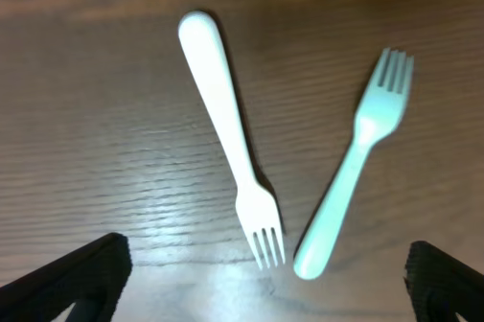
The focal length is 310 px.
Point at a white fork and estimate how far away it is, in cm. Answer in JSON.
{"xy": [198, 33], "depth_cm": 17.3}
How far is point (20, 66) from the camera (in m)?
0.180
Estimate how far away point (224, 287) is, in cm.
22.4
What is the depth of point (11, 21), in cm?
17.3
